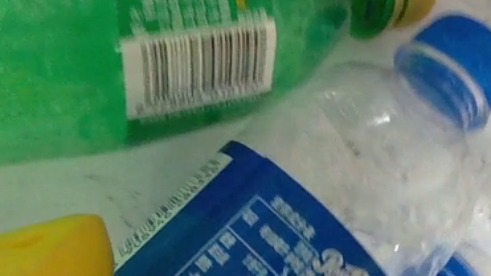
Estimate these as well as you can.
- Determine how far the end effector tips are from the green bottle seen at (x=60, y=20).
A) 0.211 metres B) 0.114 metres C) 0.062 metres
- C
